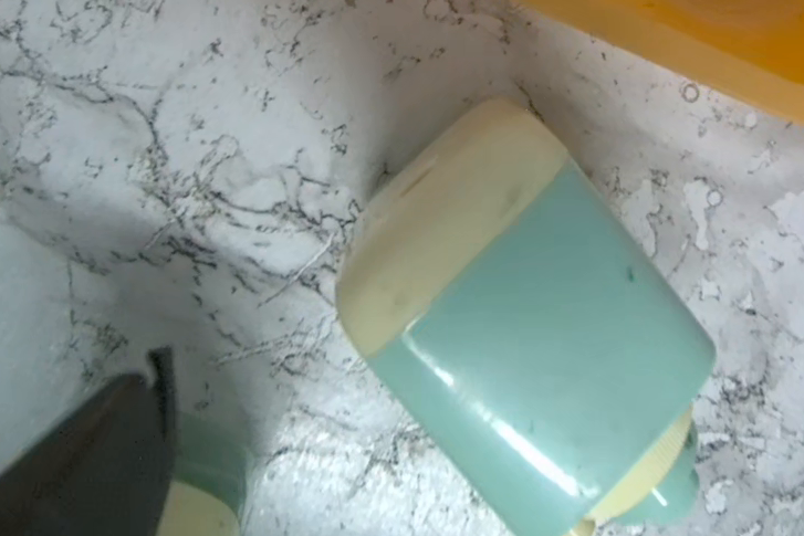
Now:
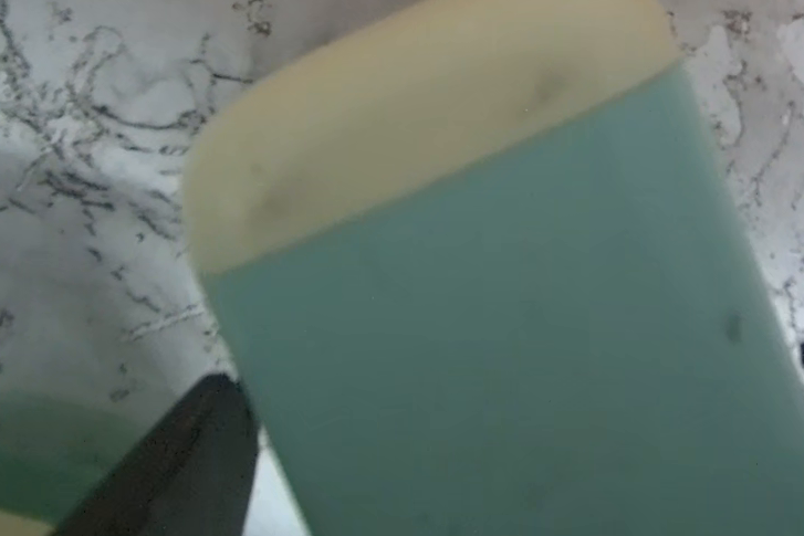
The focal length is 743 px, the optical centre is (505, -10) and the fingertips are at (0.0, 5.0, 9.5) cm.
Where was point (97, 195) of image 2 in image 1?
[205, 256]
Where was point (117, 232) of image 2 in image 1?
[217, 285]
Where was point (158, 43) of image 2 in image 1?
[265, 151]
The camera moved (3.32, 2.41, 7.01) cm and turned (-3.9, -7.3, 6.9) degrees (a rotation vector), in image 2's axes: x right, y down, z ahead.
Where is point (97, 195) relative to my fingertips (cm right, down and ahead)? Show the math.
Same point in image 1: (205, 256)
Lens distortion: small
With the camera's turn undone = (205, 256) rotated by (3.9, 7.3, -6.9) degrees = (344, 218)
Disparity in x = 344 - 97 = 247 px
Pixels from centre = 344 - 505 = -161 px
Depth = (focal length * move right - pixels from centre * move ahead) / disparity = (743 * 3.32 - (-161) * 7.01) / 247 = (2466.76 - (-1128.61)) / 247 = 3595.37 / 247 = 14.6 cm
Right of the camera: about -8.1 cm
Down from the camera: about 3.8 cm
From the fingertips = (right, down, depth) - fingertips = (-8.1, 3.8, 14.6) - (0.0, 5.0, 9.5) = (-8.1, -1.2, 5.1) cm
Between the fingers? no
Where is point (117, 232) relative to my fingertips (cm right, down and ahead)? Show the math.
Same point in image 1: (217, 285)
Lens distortion: small
With the camera's turn undone = (217, 285) rotated by (3.9, 7.3, -6.9) degrees = (358, 243)
Disparity in x = 358 - 117 = 241 px
Pixels from centre = 358 - 505 = -147 px
Depth = (focal length * move right - pixels from centre * move ahead) / disparity = (743 * 3.32 - (-147) * 7.01) / 241 = (2466.76 - (-1030.47)) / 241 = 3497.23 / 241 = 14.5 cm
Right of the camera: about -7.6 cm
Down from the camera: about 4.4 cm
From the fingertips = (right, down, depth) - fingertips = (-7.6, 4.4, 14.5) - (0.0, 5.0, 9.5) = (-7.6, -0.6, 5.0) cm
Between the fingers? no
